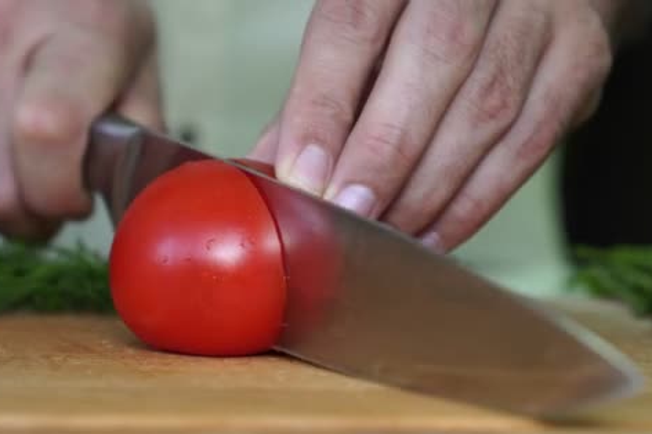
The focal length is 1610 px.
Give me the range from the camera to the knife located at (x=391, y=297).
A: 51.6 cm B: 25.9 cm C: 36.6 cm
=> A
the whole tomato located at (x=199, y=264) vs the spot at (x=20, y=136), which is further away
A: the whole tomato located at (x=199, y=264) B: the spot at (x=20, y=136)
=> B
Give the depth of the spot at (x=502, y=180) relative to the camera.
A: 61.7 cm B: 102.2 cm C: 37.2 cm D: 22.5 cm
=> A
